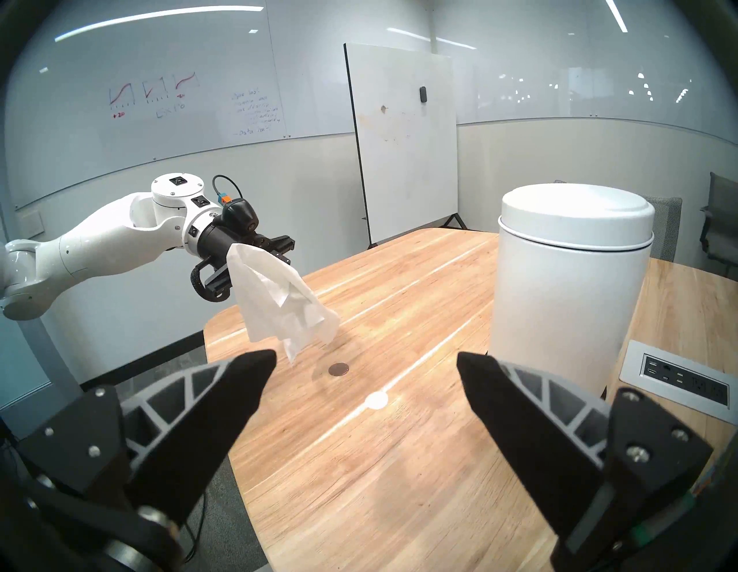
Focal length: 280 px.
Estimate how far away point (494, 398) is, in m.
0.082
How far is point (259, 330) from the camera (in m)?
0.305
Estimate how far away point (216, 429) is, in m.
0.074
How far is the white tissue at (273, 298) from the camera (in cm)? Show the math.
Real span ≈ 8.0 cm
Edge pixels: (245, 326), (299, 275)
Span in pixels = √((299 − 245)² + (326 − 275)²) = 74 px
Distance = focal length × real span / span in pixels = 280 × 8.0 / 74 = 30.3 cm
